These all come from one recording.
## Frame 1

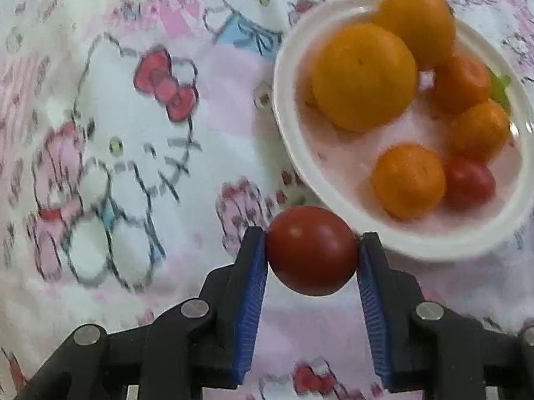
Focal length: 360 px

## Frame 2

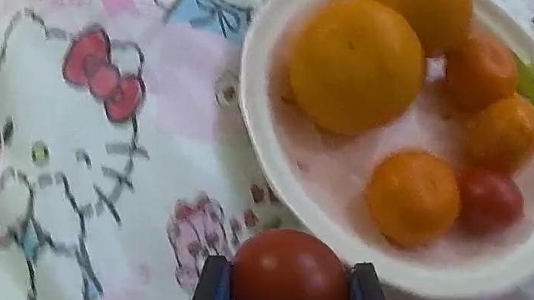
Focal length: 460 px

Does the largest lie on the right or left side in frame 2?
right
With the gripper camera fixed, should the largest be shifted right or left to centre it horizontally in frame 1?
left
